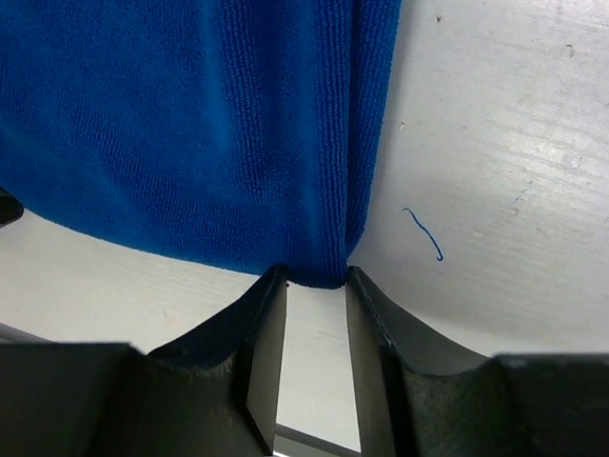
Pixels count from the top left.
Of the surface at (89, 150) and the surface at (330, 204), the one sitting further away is the surface at (89, 150).
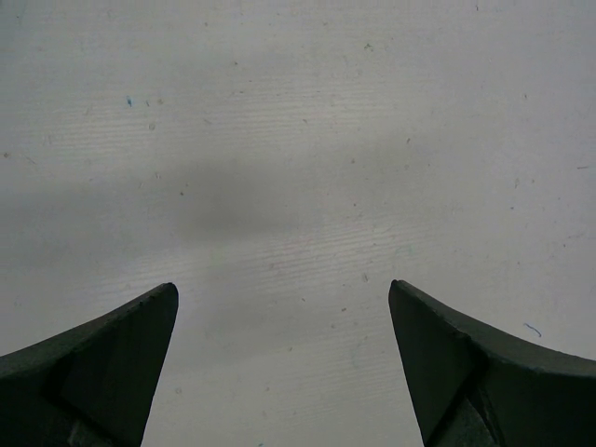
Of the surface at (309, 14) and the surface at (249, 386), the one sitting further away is the surface at (249, 386).
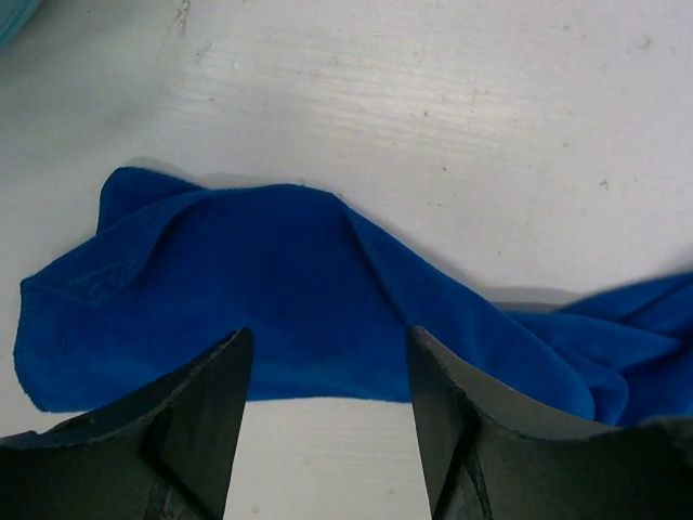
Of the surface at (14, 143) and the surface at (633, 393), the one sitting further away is the surface at (633, 393).
